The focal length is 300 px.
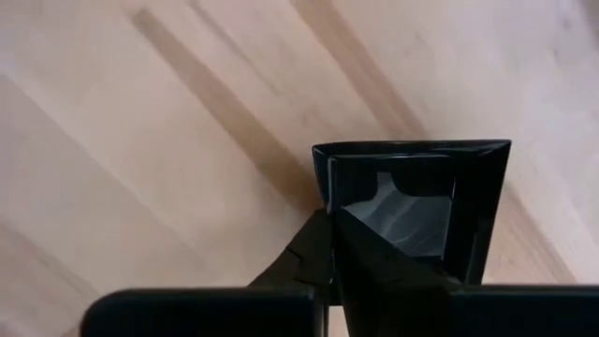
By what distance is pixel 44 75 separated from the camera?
0.098 meters

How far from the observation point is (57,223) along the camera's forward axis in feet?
0.379

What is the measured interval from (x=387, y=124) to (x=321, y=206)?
0.039 m

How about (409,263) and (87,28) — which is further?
(87,28)

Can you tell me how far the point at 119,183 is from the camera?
0.363 feet

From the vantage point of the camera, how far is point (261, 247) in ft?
0.397

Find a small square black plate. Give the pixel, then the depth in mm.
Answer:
[417, 202], 110 mm

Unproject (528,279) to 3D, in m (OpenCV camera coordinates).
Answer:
(0.096, 0.048, 0.129)

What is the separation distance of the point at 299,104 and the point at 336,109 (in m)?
0.013

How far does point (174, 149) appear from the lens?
107 mm

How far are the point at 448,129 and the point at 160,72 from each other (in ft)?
0.328

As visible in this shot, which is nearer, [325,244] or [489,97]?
[325,244]

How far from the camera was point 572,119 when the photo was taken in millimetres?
106

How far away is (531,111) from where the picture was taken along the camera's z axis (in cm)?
10.5

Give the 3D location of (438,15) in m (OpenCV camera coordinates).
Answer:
(0.042, -0.048, 0.095)

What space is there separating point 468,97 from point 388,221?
0.168ft

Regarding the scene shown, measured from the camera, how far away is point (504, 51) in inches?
3.88

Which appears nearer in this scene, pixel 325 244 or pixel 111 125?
pixel 325 244
